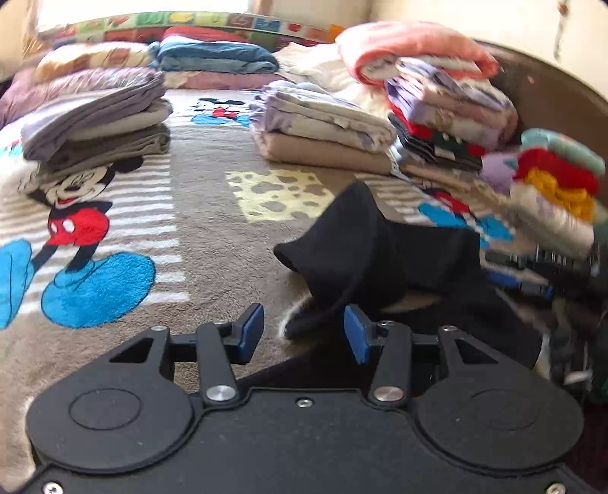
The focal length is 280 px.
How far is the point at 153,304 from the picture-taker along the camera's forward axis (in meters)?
0.196

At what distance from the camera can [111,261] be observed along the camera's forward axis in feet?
0.713

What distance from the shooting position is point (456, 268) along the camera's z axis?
27.9 cm

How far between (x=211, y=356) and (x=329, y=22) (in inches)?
81.06

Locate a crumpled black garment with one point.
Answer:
[365,251]

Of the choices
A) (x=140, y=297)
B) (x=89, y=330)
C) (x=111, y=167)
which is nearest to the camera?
(x=89, y=330)

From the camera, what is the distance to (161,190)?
0.327 metres

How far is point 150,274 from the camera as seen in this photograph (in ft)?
0.714

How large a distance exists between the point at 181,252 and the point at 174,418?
223 millimetres

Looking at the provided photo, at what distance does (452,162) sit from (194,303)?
1.856 feet

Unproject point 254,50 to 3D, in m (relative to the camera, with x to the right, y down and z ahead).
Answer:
(-0.236, -0.900, 1.077)

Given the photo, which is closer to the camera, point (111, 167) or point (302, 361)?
point (302, 361)

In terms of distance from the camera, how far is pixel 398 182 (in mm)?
503

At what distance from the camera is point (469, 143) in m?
0.502

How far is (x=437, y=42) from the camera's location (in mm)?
753

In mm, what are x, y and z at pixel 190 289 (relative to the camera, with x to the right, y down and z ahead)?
(-95, 37, 219)

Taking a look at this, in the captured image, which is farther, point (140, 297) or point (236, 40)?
point (236, 40)

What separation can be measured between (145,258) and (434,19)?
178.7 cm
